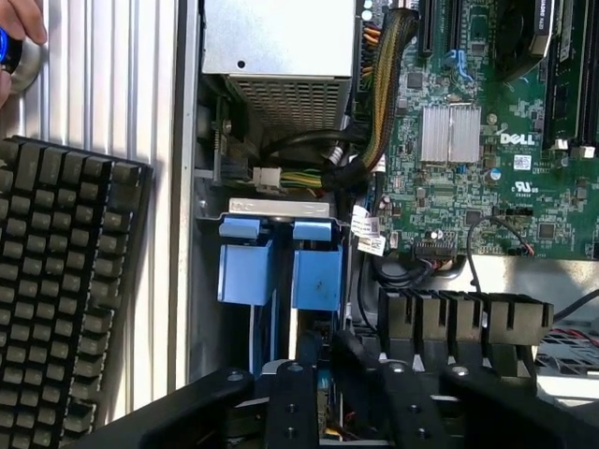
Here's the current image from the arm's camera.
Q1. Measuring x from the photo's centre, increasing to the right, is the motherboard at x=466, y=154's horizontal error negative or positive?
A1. positive

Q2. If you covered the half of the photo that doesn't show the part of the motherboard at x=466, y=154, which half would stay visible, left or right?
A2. right

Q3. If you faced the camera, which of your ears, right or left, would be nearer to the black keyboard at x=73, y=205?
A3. right

